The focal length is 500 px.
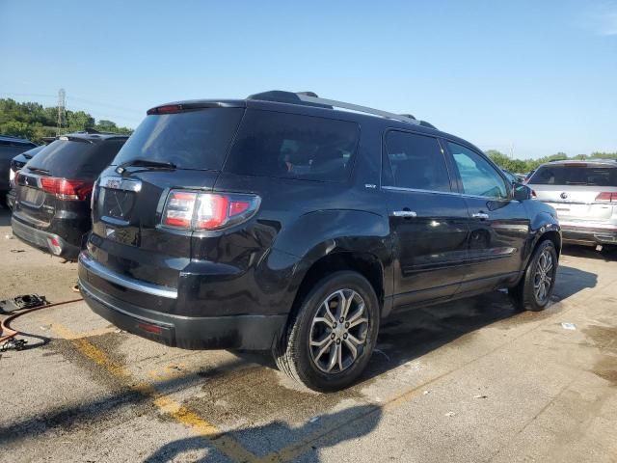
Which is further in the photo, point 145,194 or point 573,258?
point 573,258

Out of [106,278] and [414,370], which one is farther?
[414,370]

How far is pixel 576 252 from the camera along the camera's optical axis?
1020 cm

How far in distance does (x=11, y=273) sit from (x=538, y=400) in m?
5.70

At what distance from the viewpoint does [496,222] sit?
4.77m

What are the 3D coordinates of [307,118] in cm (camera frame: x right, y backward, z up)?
(-1, -331, 75)

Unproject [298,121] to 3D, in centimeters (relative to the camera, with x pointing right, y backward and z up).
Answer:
(-7, -326, 72)

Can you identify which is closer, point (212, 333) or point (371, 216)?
point (212, 333)

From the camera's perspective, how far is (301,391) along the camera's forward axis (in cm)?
337

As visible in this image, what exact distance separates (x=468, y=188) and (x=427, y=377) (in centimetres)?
176

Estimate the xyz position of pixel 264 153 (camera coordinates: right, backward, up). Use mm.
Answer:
(-262, -3008, 464)

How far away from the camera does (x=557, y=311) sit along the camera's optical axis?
579 centimetres

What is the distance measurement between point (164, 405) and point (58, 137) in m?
4.08

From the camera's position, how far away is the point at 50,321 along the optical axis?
14.4 ft

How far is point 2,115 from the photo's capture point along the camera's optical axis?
171 ft

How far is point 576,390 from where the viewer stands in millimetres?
3641

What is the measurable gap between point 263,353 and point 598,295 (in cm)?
490

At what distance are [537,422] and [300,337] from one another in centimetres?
156

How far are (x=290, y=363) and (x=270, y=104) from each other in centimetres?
163

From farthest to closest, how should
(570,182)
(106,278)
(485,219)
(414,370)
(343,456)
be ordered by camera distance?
(570,182)
(485,219)
(414,370)
(106,278)
(343,456)

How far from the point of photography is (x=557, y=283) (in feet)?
23.8

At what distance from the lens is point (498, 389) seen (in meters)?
3.57

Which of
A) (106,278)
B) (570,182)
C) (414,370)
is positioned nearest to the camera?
(106,278)
